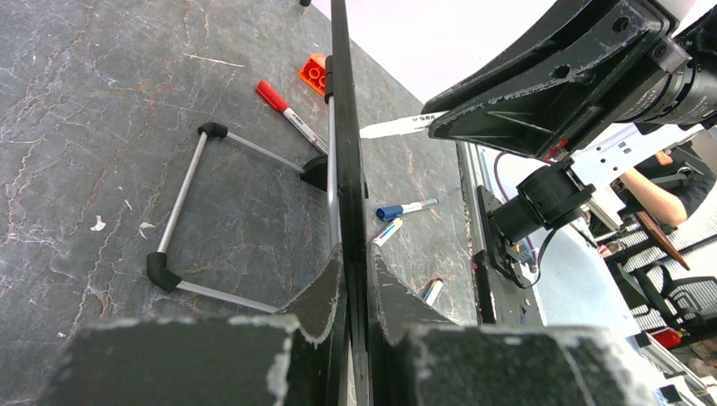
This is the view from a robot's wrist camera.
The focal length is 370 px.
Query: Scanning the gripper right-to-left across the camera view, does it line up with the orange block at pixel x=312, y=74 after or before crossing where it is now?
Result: after
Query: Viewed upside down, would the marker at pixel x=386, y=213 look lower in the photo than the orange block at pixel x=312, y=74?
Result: no
